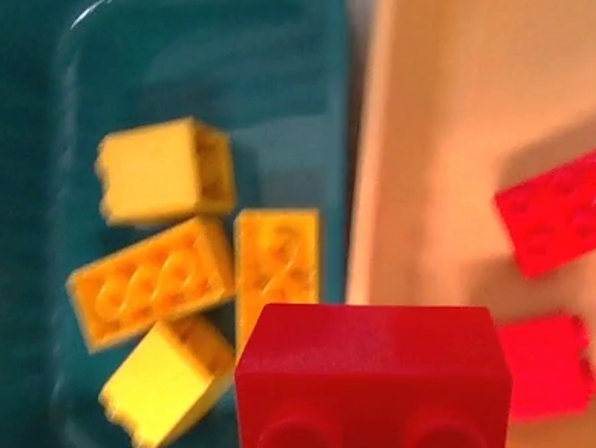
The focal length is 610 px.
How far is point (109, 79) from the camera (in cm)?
26.7
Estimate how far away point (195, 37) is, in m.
0.258
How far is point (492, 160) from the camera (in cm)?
22.9
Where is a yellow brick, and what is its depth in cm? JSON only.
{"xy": [175, 273], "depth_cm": 23.8}
